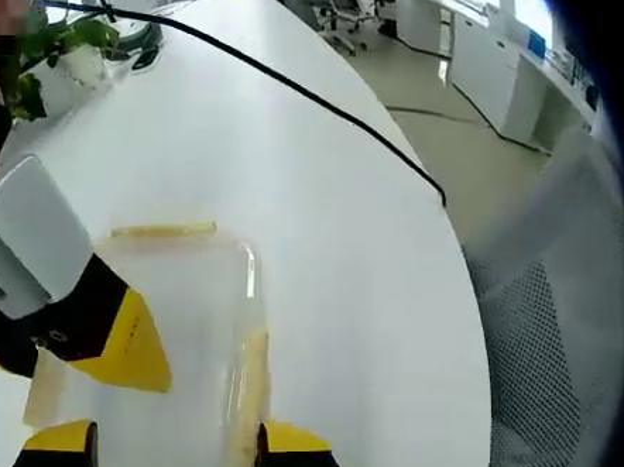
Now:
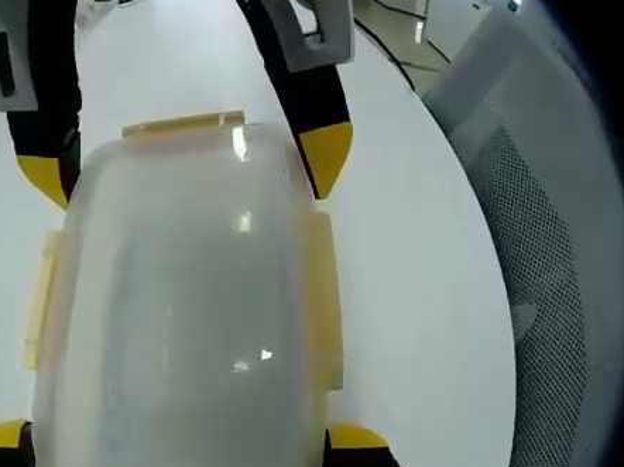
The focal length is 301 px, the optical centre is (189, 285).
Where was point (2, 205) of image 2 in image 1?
out of view
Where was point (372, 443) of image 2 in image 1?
on the gripper
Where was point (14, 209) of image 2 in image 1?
hidden
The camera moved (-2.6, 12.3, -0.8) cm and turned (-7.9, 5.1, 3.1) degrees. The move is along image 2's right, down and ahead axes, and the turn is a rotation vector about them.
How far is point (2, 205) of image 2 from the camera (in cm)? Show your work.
In image 1: out of view, so can't triangulate
Estimated depth ≈ 26.1 cm
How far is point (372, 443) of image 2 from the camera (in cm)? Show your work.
In image 1: it moves with the camera, so can't triangulate
Estimated depth ≈ 7.6 cm
